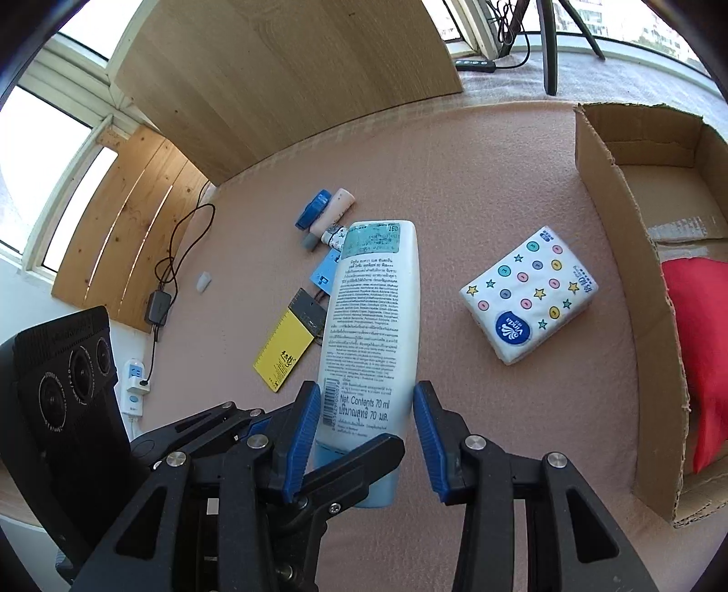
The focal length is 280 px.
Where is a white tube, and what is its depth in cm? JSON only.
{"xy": [367, 369], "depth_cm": 11.9}
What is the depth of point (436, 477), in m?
0.072
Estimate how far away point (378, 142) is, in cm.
29.3
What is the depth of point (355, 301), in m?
0.129
